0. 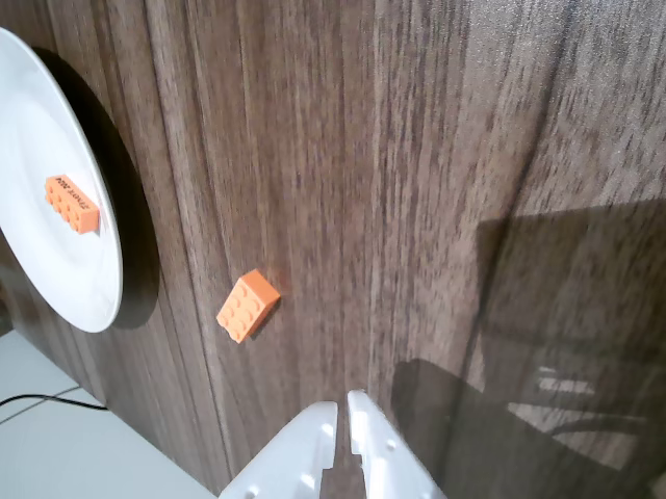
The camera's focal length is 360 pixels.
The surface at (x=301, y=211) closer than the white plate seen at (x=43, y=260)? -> Yes.
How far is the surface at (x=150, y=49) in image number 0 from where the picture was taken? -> About 0.154 metres.
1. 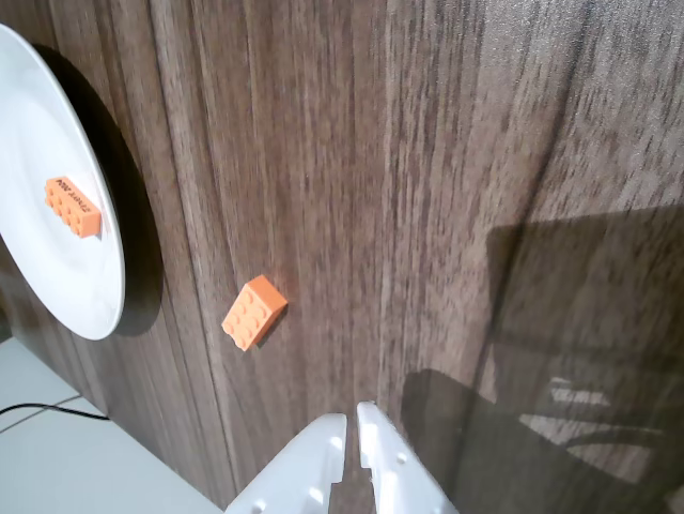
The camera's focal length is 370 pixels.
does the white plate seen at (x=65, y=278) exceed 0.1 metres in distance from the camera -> Yes.
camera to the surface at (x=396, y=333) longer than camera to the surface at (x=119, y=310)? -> No.
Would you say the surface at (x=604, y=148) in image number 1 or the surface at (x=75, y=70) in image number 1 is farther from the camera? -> The surface at (x=75, y=70) in image number 1.
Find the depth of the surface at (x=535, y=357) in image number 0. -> About 0.106 metres.
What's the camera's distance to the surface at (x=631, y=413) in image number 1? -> About 0.097 metres.
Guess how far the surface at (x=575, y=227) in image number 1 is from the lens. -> About 0.090 metres.
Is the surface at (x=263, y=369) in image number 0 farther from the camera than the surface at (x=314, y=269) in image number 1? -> Yes.
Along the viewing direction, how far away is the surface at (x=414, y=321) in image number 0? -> About 0.125 metres.
